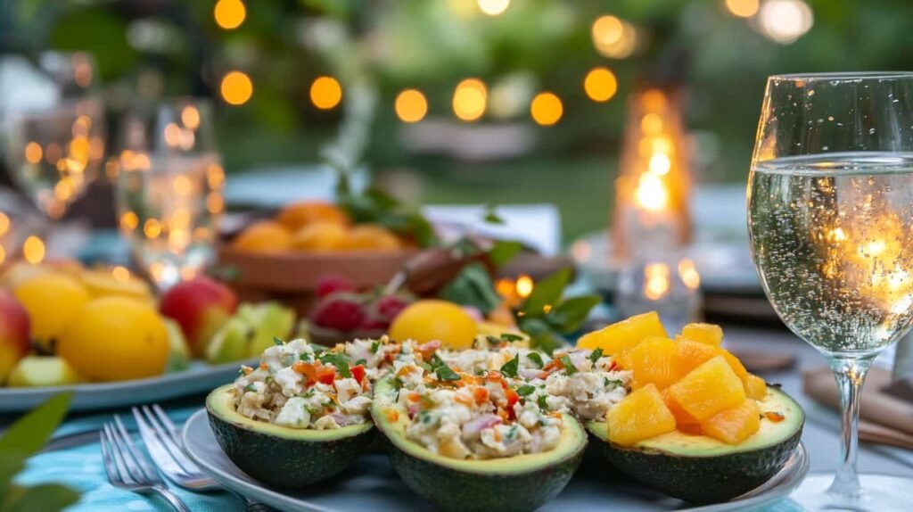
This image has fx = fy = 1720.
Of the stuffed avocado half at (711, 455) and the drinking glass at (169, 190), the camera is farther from the drinking glass.
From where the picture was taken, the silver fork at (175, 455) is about 98.2 cm away.
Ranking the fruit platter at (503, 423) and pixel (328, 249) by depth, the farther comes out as pixel (328, 249).
